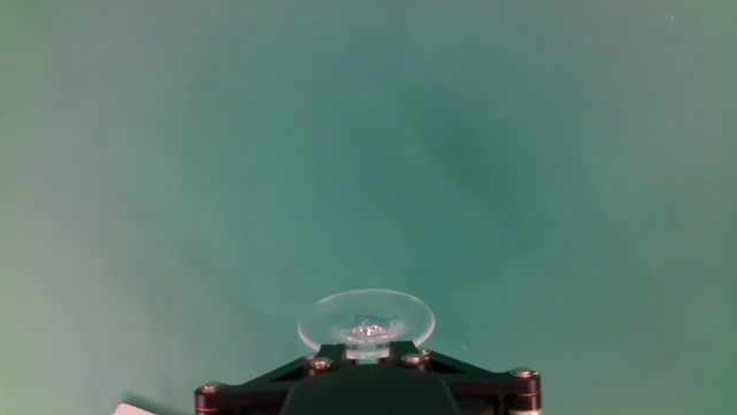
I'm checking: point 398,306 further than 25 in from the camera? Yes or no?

no

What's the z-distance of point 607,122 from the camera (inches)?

approx. 12.6 in

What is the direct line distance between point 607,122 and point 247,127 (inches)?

approx. 8.8 in

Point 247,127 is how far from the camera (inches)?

approx. 13.2 in

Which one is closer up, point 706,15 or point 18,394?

point 706,15

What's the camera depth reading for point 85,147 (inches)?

approx. 13.6 in

